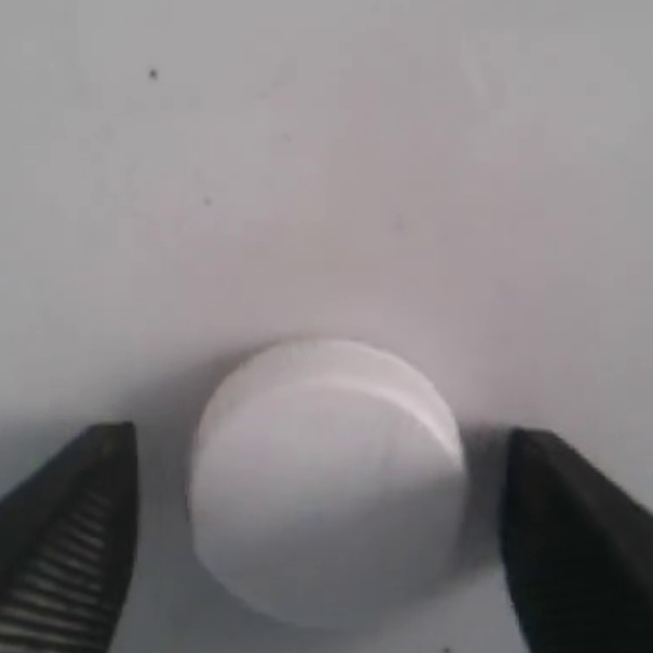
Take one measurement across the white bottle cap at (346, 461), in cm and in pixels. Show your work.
Actual size: about 3.8 cm
Edges: (331, 630), (358, 342)
Apparent size = sqrt((358 - 331)^2 + (630 - 342)^2) = 289 px
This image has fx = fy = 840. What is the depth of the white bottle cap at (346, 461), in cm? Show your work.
Depth = focal length * actual size / apparent size = 840 * 3.8 / 289 = 11.0 cm
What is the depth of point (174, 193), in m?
0.12
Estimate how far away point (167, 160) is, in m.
0.12
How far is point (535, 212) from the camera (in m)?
0.12
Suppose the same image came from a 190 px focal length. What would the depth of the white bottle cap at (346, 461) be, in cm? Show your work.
Depth = focal length * actual size / apparent size = 190 * 3.8 / 289 = 2.5 cm
